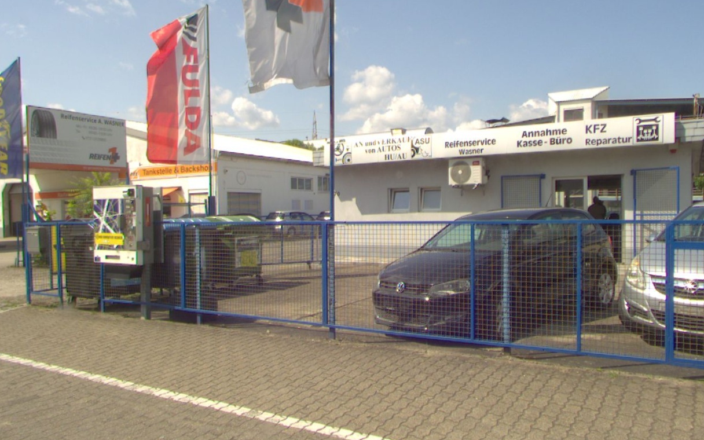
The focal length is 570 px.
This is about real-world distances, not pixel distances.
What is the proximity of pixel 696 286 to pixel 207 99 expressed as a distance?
10914 millimetres

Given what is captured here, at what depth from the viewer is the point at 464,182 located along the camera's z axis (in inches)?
579

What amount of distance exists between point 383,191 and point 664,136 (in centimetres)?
731

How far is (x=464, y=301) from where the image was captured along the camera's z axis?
5588 mm

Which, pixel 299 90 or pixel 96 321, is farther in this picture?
pixel 96 321

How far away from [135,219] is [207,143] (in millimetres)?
5825

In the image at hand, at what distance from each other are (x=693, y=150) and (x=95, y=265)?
12307mm

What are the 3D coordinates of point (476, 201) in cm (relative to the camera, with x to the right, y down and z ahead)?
(330, -48, 1511)

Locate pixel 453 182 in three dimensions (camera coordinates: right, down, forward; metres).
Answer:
(2.65, -0.94, 14.82)

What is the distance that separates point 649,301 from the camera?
5.56 metres

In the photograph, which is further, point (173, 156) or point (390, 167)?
point (390, 167)

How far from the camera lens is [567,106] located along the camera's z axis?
7410cm

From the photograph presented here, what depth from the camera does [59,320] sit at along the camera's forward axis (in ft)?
25.4

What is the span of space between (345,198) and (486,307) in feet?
37.2

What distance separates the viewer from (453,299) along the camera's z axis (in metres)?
5.54

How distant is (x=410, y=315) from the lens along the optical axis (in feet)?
21.0

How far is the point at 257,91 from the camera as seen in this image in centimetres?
602

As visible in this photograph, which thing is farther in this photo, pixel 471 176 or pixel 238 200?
pixel 238 200

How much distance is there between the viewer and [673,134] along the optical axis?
1208 centimetres

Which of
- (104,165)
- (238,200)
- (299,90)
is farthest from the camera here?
(238,200)

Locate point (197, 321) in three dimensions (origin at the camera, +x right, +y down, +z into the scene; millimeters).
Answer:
(-2129, 1340, 7809)

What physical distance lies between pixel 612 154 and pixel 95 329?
456 inches

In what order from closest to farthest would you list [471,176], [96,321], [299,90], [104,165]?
[299,90] → [96,321] → [104,165] → [471,176]
